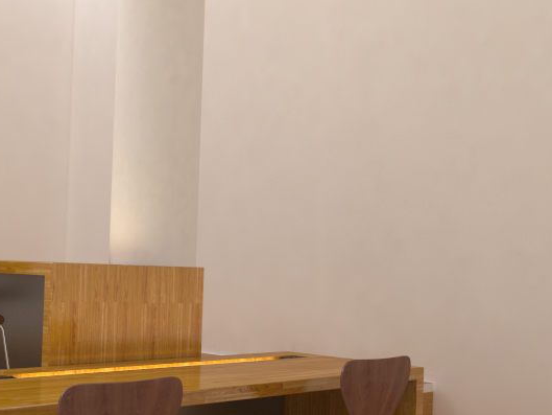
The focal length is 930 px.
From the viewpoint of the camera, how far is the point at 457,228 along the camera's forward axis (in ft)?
17.0

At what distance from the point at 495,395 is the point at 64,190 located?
4239 mm

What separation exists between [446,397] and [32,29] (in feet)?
14.9

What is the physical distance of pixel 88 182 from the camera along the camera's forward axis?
24.9ft

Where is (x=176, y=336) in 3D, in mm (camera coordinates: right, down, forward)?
(-413, 536, 3836)

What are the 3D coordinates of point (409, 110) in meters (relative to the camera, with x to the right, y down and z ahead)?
(0.78, -0.57, 5.45)

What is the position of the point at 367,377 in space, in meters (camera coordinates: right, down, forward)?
(0.31, 0.57, 3.10)

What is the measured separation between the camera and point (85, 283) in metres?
3.51

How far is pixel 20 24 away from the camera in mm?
7493

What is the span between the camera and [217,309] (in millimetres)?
6443

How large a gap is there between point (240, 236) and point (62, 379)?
340 cm

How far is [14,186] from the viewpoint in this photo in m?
7.41

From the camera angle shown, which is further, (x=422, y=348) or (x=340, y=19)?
(x=340, y=19)

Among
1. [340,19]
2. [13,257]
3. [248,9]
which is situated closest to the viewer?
[340,19]

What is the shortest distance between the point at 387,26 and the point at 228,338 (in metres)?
2.34

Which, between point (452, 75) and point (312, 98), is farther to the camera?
point (312, 98)

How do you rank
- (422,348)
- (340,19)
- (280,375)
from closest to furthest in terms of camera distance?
(280,375), (422,348), (340,19)

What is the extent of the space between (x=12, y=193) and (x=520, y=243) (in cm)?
423

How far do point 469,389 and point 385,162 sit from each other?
1.42m

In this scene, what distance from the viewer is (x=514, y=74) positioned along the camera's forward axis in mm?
4998

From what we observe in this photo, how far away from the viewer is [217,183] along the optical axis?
6.53 meters

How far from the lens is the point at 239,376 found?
323 cm

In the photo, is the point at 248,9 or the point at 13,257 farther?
the point at 13,257
